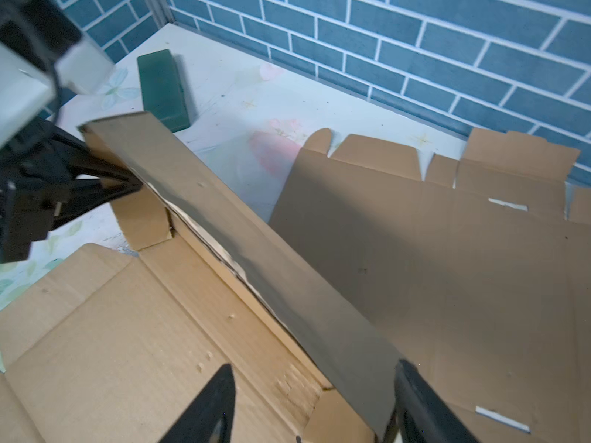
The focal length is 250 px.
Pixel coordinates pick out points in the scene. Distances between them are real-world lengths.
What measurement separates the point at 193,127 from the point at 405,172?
0.390 m

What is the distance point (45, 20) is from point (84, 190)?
0.120m

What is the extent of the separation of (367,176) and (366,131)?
9.4cm

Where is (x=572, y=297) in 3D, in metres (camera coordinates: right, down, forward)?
(0.365, 0.093, 0.303)

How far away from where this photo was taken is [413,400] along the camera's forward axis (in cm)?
7.1

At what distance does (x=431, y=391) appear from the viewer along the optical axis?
7.2 cm

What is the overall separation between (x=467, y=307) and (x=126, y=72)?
2.492ft

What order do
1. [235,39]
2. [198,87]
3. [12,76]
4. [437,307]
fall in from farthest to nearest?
1. [235,39]
2. [198,87]
3. [437,307]
4. [12,76]

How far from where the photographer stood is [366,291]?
330 millimetres

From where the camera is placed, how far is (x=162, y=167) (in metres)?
0.192

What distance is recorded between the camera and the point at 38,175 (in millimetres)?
162

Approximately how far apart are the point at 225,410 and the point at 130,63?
2.356 ft

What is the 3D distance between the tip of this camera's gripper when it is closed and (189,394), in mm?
236

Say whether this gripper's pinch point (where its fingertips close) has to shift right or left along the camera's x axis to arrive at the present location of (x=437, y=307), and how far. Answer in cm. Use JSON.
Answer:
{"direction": "right", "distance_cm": 18.1}

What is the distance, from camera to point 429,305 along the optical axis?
315mm

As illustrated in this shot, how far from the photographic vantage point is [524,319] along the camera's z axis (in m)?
0.298

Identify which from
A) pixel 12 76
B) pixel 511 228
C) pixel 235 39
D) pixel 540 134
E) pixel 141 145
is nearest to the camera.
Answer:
pixel 12 76

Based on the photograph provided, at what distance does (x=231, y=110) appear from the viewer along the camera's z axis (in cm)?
50.1

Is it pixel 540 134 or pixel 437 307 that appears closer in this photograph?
pixel 437 307

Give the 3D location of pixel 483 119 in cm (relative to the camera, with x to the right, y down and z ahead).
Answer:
(32.5, -16.4, 41.9)

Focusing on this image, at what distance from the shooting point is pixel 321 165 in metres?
0.425

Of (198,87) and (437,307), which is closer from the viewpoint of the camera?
(437,307)

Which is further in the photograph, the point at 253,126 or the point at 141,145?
the point at 253,126

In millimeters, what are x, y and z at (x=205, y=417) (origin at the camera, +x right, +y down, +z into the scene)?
(-25, 51, 69)

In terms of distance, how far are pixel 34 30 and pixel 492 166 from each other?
521 mm

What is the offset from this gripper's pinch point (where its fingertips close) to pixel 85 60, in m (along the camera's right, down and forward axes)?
(-0.129, -0.144, 0.069)

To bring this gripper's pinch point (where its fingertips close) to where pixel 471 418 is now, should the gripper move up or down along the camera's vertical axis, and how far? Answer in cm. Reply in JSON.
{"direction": "down", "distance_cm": 15.2}
